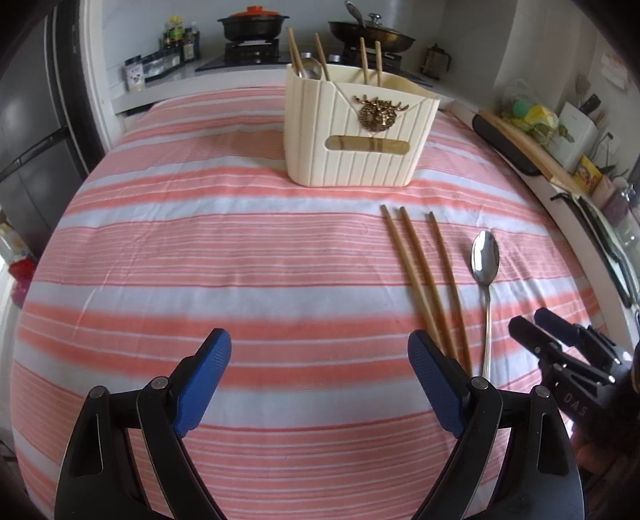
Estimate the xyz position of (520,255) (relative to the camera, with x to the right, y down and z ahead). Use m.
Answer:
(0.276, -0.013, 0.254)

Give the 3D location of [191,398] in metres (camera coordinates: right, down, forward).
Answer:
(-0.042, 0.045, 0.066)

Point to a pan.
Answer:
[369,34]

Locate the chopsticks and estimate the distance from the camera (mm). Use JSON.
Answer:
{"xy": [426, 273], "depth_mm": 216}

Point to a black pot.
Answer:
(250,22)

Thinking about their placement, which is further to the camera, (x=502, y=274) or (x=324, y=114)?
(x=502, y=274)

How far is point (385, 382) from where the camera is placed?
15.8cm

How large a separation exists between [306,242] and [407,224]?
112 mm

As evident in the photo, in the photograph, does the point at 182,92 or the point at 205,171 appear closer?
the point at 205,171

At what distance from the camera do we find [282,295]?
0.630ft

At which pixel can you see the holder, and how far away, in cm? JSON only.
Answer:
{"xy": [352, 132], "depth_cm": 22.2}

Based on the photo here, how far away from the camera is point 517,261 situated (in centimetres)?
24.7

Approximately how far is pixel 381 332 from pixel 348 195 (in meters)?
0.159

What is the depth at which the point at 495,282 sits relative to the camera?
22.4 cm

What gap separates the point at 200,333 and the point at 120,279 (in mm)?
106

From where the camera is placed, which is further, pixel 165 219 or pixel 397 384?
pixel 165 219

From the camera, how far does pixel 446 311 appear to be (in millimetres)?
197

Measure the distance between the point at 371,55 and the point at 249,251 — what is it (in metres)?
0.866

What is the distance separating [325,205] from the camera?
10.07 inches

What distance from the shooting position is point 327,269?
210 millimetres

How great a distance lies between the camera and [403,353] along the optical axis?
6.77 inches
